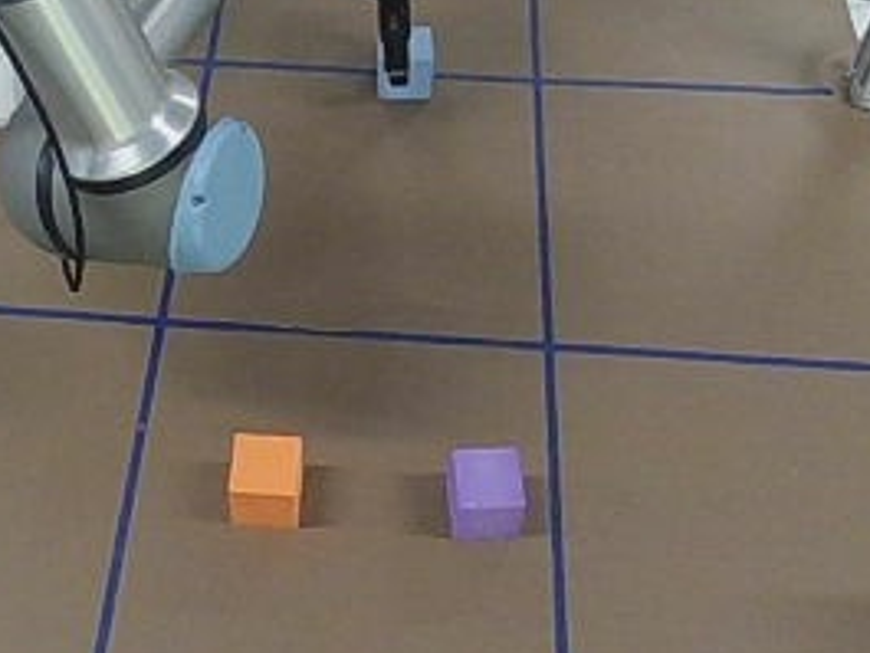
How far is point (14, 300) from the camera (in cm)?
126.4
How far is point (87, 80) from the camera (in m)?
0.819
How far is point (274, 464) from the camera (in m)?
1.080
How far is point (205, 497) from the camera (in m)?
1.130
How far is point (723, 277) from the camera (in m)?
1.287
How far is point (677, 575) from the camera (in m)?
1.087
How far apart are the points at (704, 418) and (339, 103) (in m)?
0.569
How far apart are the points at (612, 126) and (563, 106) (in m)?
0.064
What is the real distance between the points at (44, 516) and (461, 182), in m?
0.593
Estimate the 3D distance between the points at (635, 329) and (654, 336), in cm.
2.1
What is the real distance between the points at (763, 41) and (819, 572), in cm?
72.6
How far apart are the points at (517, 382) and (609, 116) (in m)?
0.405
